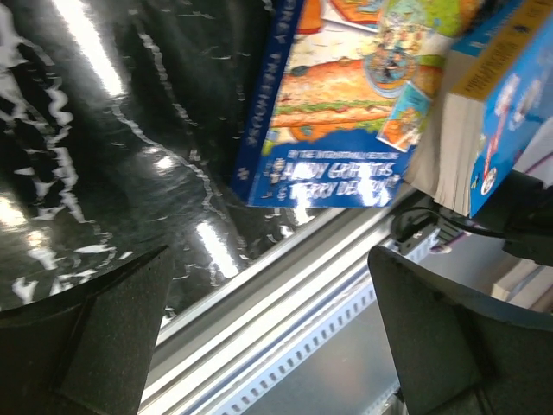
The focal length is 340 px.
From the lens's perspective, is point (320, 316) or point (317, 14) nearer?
point (317, 14)

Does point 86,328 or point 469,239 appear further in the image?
point 469,239

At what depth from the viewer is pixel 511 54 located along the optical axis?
0.600ft

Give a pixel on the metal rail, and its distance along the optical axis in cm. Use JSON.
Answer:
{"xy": [286, 328], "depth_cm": 30.1}

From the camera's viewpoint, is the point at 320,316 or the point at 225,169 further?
the point at 320,316

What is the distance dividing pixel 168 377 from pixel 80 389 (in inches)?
7.20

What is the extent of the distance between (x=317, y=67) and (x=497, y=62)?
0.346ft

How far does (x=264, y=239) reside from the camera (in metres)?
0.234

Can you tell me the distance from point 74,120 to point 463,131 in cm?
20.5

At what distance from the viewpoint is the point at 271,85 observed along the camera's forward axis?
0.160m

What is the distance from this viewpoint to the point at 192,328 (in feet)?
0.780

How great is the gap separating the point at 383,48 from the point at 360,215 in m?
0.145

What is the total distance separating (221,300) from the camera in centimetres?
23.9

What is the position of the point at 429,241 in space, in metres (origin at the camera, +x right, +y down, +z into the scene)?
(0.175, 0.036, 0.387)

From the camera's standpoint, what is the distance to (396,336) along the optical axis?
12.2cm

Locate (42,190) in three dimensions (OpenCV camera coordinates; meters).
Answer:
(-0.099, -0.008, 0.140)

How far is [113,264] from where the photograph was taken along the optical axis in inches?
6.91

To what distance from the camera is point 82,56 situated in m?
0.126
